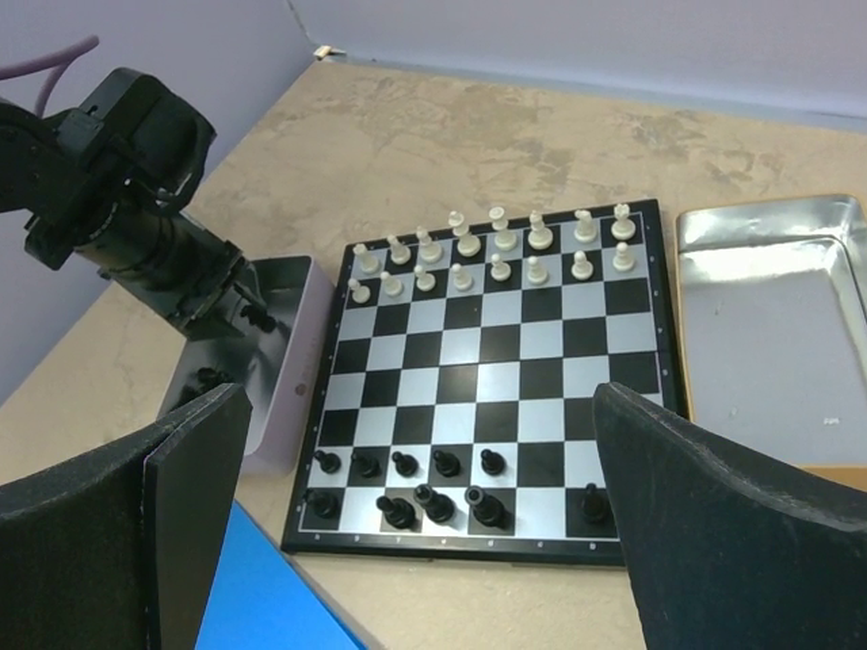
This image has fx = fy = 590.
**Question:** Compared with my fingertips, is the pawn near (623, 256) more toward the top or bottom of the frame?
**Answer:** top

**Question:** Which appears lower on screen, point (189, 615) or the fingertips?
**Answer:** point (189, 615)

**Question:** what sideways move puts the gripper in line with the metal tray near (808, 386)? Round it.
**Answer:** right: 25 centimeters

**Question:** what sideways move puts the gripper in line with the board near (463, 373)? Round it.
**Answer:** right: 3 centimeters

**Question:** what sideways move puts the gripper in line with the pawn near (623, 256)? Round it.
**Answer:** right: 15 centimeters

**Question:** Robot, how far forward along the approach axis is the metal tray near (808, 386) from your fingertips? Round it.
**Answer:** 12 centimeters

